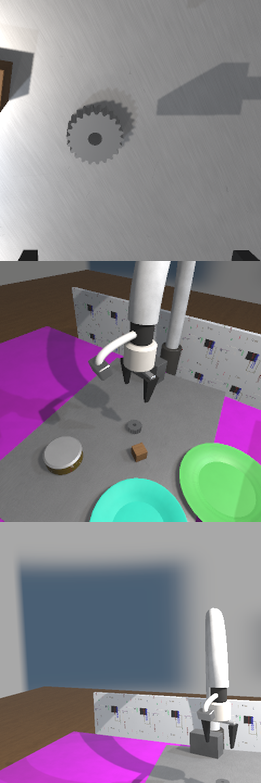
deeper of the surface at (60, 3) and the surface at (25, 176) = The surface at (25, 176).
the gear @ (94, 144) depth (from camera) = 231 millimetres.
nearer item, the surface at (53, 63) vs the surface at (8, 243) = The surface at (53, 63).
range to the surface at (73, 71) = 225 millimetres.
Distance (the surface at (99, 18), the gear @ (94, 144)) = 85 millimetres.
viewer distance to the surface at (99, 18) = 214 millimetres.
distance camera to the surface at (154, 27) = 222 millimetres.
